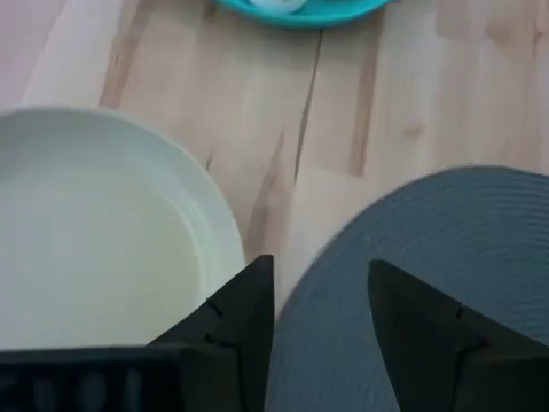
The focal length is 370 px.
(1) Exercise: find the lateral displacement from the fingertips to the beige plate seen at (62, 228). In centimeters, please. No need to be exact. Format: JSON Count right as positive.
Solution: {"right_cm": -14}
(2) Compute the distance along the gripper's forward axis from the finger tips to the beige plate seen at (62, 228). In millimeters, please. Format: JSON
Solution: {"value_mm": 95}
